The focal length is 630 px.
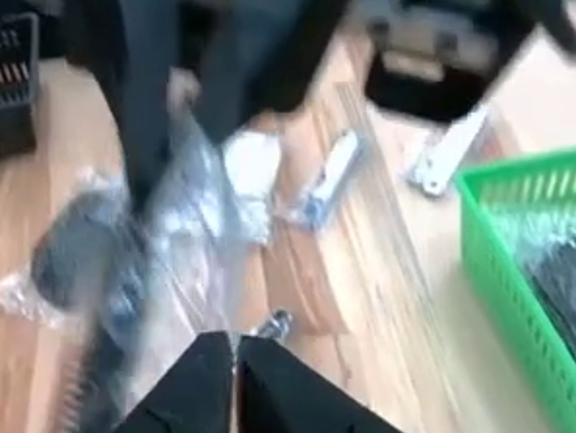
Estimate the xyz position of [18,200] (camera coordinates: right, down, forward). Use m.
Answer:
(-0.182, -0.011, 0.403)

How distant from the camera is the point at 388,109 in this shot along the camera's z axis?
0.209 meters

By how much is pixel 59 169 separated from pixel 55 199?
0.093ft

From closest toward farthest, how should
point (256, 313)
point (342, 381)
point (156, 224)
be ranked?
point (156, 224), point (342, 381), point (256, 313)

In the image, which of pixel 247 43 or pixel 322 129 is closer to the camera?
pixel 247 43

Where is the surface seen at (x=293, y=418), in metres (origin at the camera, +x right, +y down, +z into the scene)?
(0.000, 0.023, 0.073)

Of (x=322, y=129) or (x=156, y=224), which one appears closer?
(x=156, y=224)

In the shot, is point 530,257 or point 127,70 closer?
point 127,70

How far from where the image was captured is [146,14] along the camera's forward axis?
14.0 cm

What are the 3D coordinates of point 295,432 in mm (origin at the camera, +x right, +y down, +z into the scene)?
(1, 24, 71)

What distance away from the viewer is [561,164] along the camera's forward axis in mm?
353

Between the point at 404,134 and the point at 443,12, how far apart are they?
0.261m

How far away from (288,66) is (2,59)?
0.401 metres

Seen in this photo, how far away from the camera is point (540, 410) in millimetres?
317

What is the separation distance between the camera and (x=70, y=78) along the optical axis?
0.495 meters

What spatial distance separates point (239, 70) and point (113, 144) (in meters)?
0.322

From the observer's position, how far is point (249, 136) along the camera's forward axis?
414 millimetres

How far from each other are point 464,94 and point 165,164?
0.116 m

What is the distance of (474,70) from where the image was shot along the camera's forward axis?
20.1 cm

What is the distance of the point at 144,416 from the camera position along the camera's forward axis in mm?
70

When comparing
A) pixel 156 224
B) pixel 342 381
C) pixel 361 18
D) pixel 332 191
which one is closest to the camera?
pixel 156 224

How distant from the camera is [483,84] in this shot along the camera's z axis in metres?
0.202
